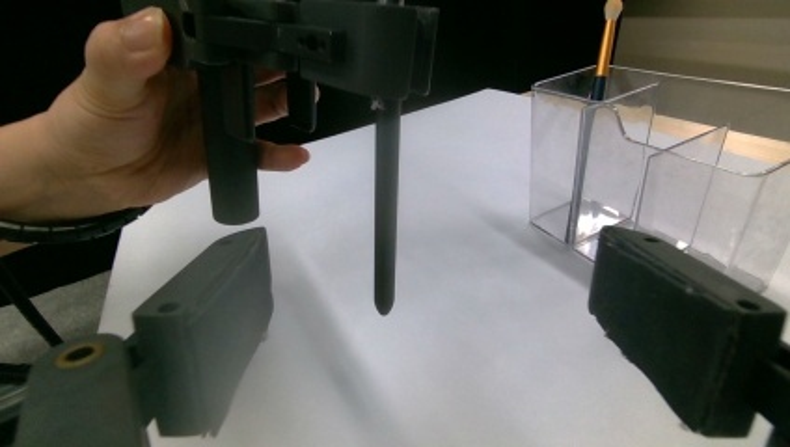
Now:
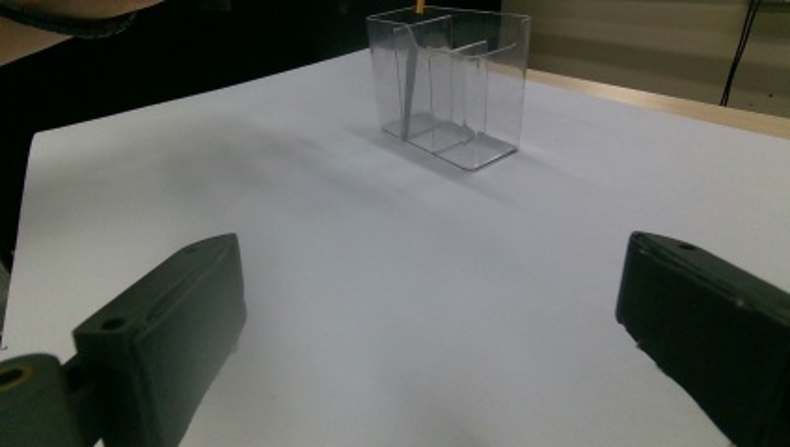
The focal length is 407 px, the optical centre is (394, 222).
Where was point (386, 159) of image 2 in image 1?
[550, 279]
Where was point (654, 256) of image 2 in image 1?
on the gripper
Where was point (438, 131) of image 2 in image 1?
hidden
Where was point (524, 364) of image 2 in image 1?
out of view
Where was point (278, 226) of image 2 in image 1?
[412, 398]
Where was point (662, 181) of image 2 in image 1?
out of view
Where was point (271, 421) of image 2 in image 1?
out of view
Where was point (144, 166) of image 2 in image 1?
hidden
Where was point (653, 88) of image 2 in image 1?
out of view
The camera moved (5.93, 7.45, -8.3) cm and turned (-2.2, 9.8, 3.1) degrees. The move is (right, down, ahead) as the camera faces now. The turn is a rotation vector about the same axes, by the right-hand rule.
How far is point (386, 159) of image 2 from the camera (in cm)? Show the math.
Match in image 1: (550, 279)
Lens distortion: small
Corrected for the turn = (550, 279) rotated by (2.2, -9.8, -3.1) degrees = (476, 255)
Disparity in y = 255 − 159 = 96 px
Pixels from centre = 255 − 222 = 33 px
Depth = (focal length × move down − pixels from centre × move ahead) ÷ disparity = (407 × 7.45 − 33 × (-8.3)) ÷ 96 = (3032.15 − (-273.9)) ÷ 96 = 3306.05 ÷ 96 = 34.4 cm
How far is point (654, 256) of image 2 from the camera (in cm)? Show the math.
Match in image 1: it moves with the camera, so can't triangulate
Depth ≈ 8.0 cm
